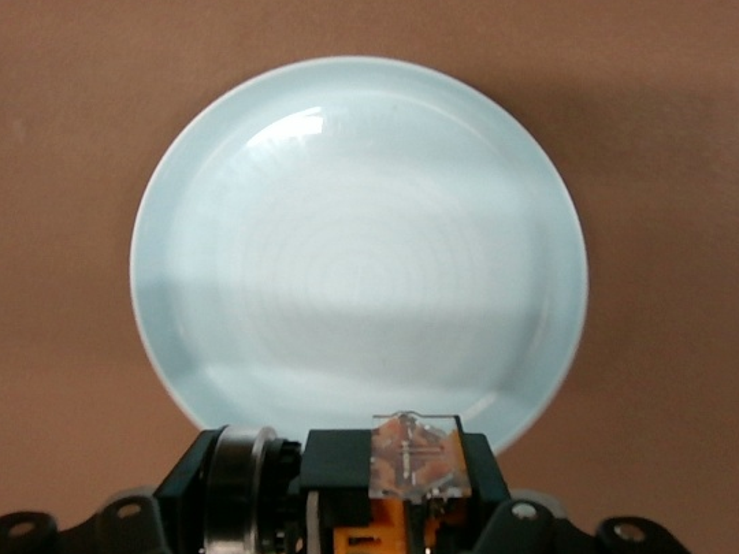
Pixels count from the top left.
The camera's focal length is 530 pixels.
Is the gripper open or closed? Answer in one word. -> Closed
Range to pixel 89,501? -> 10.9in
Give the depth of pixel 253,365 relative to the camera. -> 9.5in
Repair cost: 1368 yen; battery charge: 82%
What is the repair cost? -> The repair cost is 1368 yen.
Does the spot located at 389,536 fall at a range of less than 2in from the camera? Answer yes or no. -> No
Work out how far pixel 263,219 is from the camera's viewpoint. -> 8.7in
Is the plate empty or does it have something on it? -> The plate is empty.
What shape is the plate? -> The plate is round.
